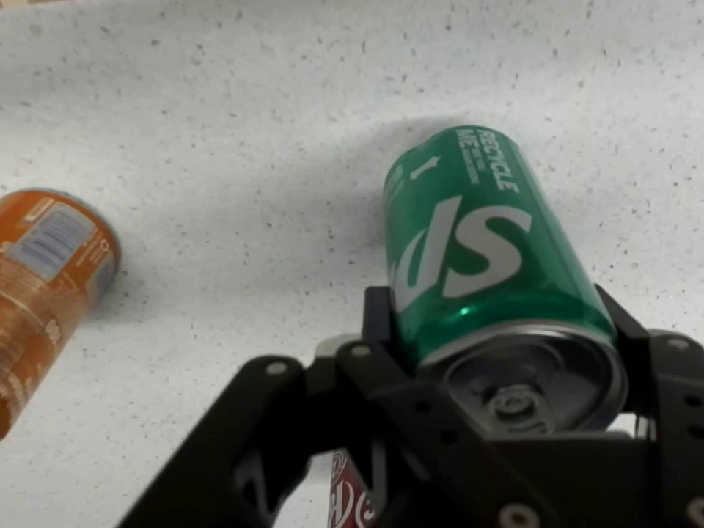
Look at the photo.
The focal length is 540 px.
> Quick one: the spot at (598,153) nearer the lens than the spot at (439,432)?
no
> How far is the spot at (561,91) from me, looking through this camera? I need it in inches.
roughly 8.1 inches
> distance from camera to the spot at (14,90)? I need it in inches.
roughly 8.6 inches
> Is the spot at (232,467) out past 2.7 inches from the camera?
yes
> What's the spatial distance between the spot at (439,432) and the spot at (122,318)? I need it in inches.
roughly 9.7 inches
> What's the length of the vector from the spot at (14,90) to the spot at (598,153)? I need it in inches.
roughly 9.4 inches
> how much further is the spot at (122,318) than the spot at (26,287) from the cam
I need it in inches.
roughly 3.4 inches
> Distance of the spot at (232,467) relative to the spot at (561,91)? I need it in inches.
roughly 7.3 inches
